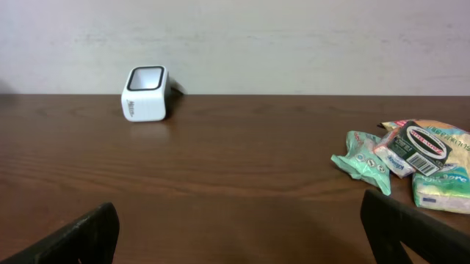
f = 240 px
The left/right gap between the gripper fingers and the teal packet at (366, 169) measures 18.2cm to the right.
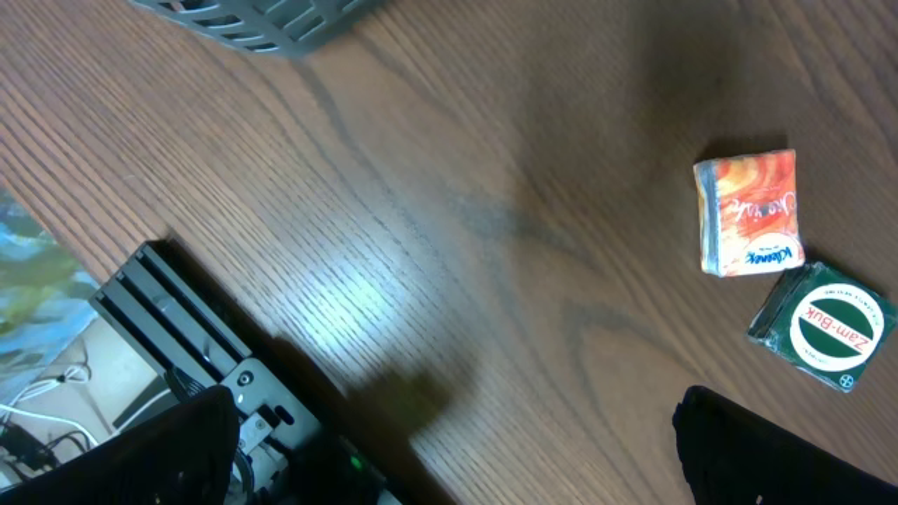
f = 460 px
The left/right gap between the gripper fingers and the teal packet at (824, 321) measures 23.5cm to the right.
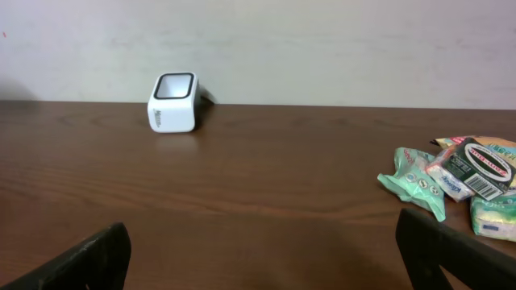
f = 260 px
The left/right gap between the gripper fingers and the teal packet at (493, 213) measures 25.9cm to the right.
